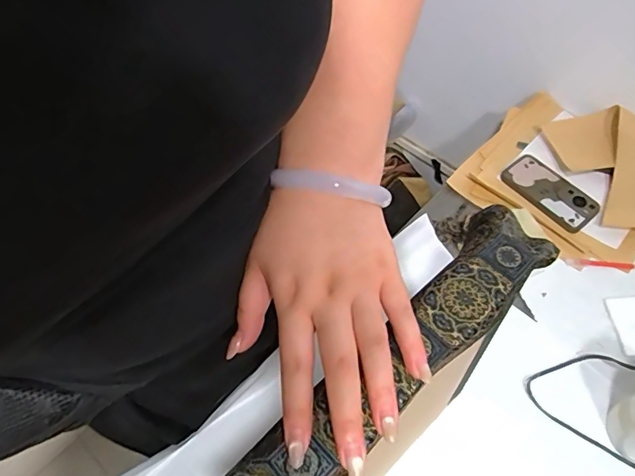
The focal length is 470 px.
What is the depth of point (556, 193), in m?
0.79
